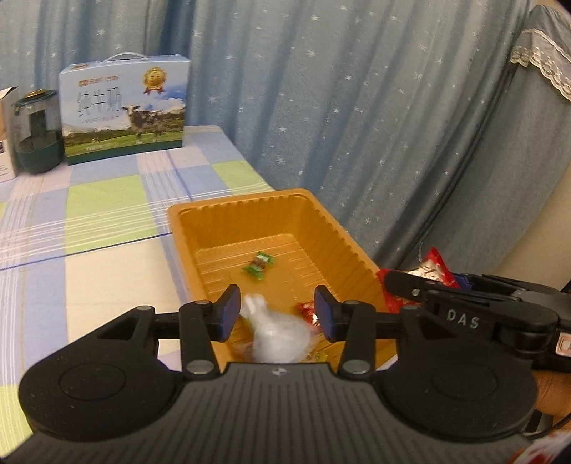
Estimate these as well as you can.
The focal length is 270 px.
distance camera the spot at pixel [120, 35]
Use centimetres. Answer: 43.4
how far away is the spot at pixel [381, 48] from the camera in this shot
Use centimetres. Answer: 68.9
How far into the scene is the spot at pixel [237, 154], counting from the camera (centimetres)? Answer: 59.1
